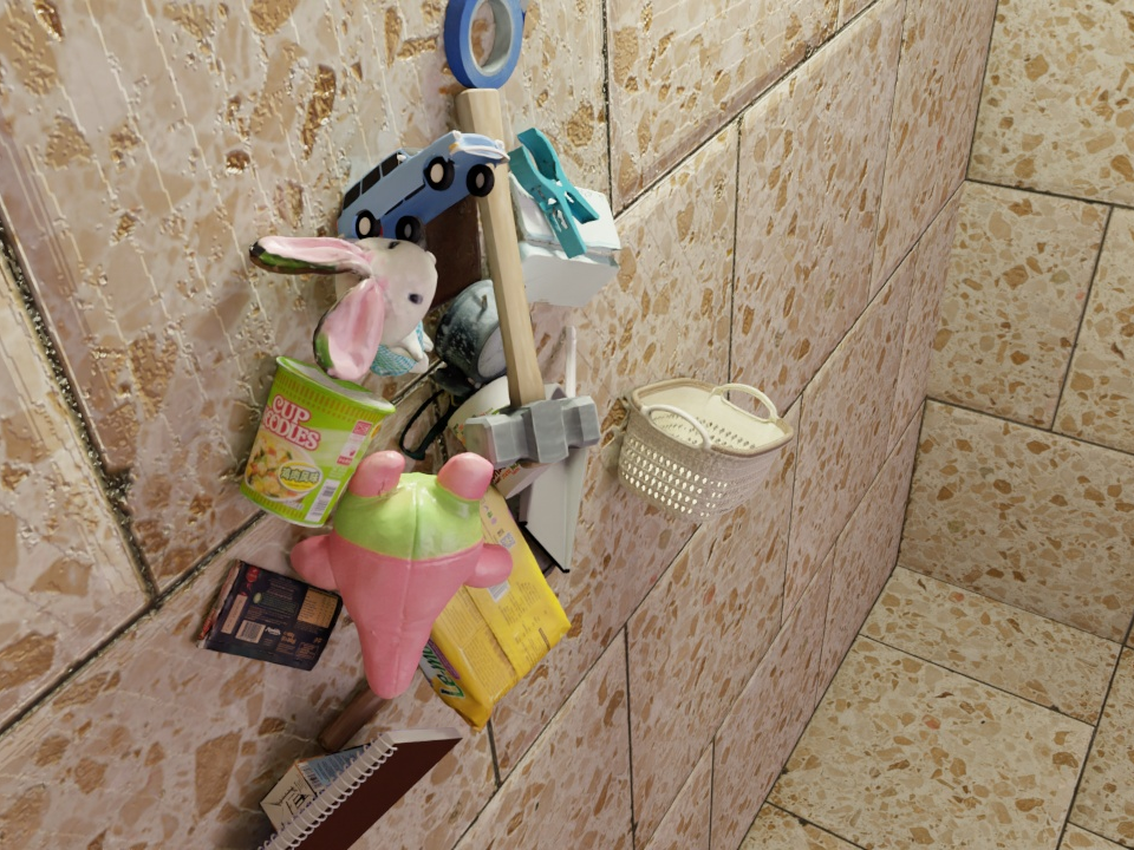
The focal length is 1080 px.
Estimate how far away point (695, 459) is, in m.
1.359
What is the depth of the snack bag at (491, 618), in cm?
105.5
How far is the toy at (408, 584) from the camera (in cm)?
92.1
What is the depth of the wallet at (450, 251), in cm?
94.5
